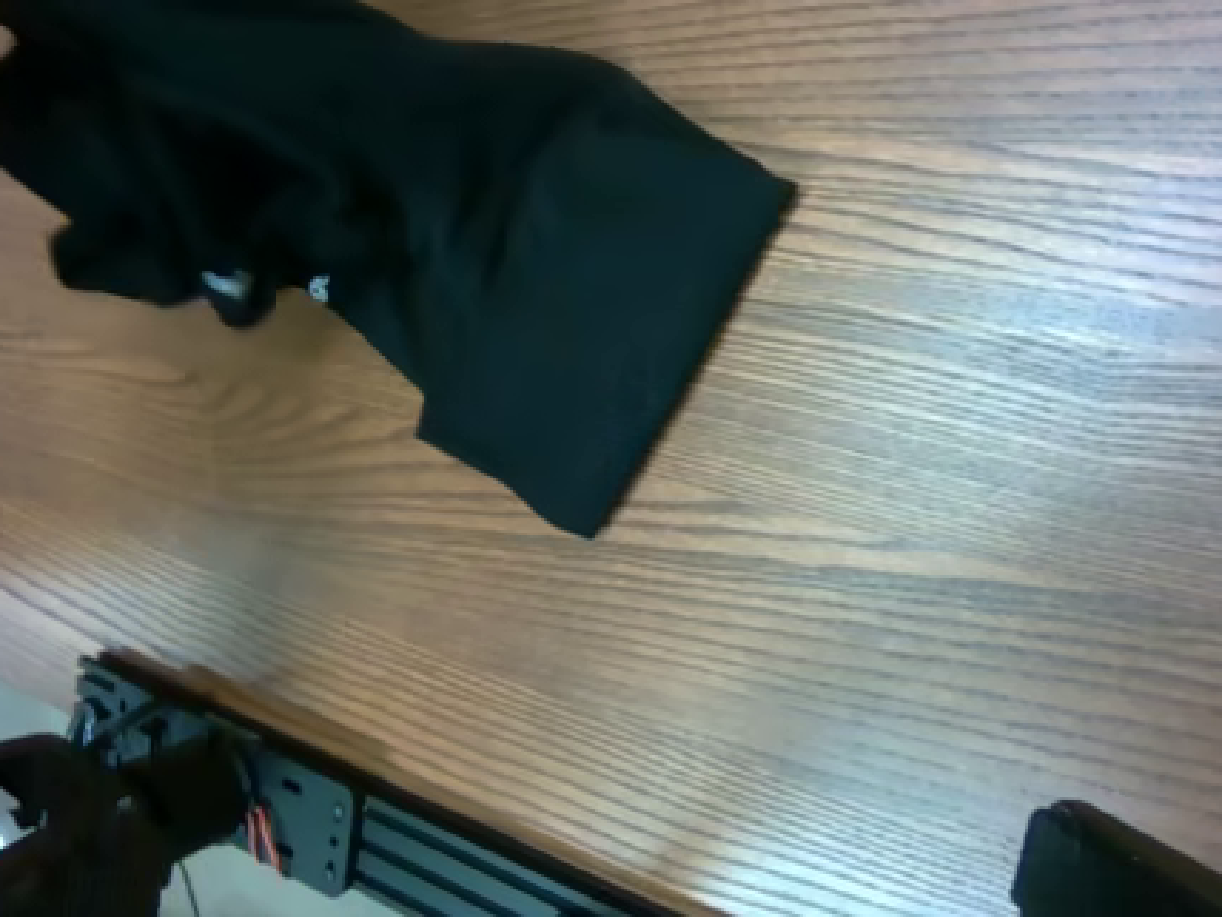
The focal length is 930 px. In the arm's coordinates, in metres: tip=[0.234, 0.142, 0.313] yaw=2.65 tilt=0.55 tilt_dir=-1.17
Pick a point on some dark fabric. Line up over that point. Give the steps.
Dark fabric: at (471, 152)
Going straight down, the gripper lands at: (926, 527)
Gap right in the image ≈ -0.204 m
Gap up in the image ≈ 0.169 m
Image right, in the arm's axes = (cos(yaw), sin(yaw)) = (cos(2.65), sin(2.65)) = (-0.882, 0.472)
Image up, in the arm's axes = (-sin(yaw), cos(yaw)) = (-0.472, -0.882)
Move = gap right × image right + gap up × image up = -0.204 × (-0.882, 0.472) + 0.169 × (-0.472, -0.882) = (0.100, -0.245) m
Target = tip + move = (0.234, 0.142) + (0.100, -0.245) = (0.334, -0.103) m
Length of the move = √(0.100² + (-0.245)²) = 0.265 m
Lined up before the move (within 0.02 m)? 0.265 ≥ 0.02, so no
